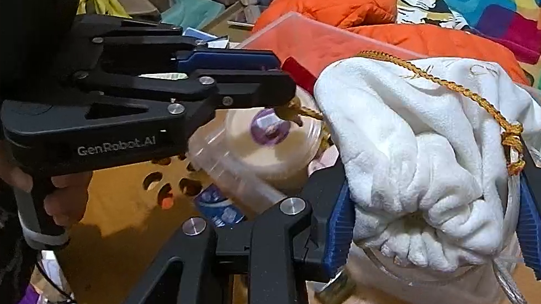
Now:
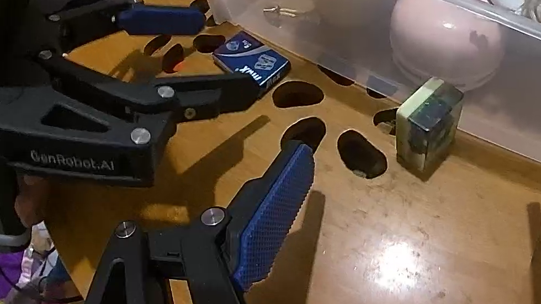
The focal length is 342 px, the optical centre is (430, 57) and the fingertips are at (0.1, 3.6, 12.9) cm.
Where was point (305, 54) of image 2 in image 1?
[256, 209]
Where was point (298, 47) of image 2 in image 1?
[252, 201]
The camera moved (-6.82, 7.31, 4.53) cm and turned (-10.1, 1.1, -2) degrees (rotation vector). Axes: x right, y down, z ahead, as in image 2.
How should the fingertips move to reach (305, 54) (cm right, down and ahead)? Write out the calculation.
In image 1: (256, 209)
Lens distortion: too large to triangulate
Estimated depth ≈ 18.0 cm
Right of the camera ≈ -6.9 cm
Down from the camera ≈ -0.1 cm
From the fingertips = (right, down, depth) − fingertips = (-6.9, -0.1, 18.0) − (0.1, 3.6, 12.9) = (-7.0, -3.7, 5.1) cm
Is that point where the fingertips would close? no
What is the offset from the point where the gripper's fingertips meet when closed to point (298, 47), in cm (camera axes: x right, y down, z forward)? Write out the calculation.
In image 1: (252, 201)
Lens distortion: too large to triangulate
Estimated depth ≈ 17.8 cm
Right of the camera ≈ -7.3 cm
Down from the camera ≈ -0.5 cm
From the fingertips = (right, down, depth) − fingertips = (-7.3, -0.5, 17.8) − (0.1, 3.6, 12.9) = (-7.4, -4.1, 4.9) cm
Is that point where the fingertips would close? no
